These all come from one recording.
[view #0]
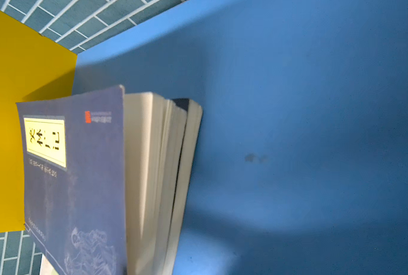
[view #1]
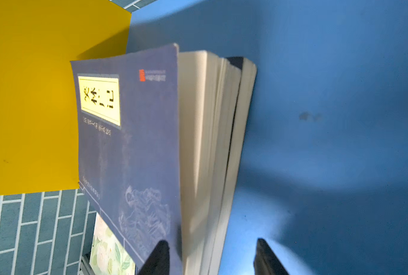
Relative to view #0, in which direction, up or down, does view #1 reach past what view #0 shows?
Down.

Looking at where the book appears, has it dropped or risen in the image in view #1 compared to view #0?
Risen.

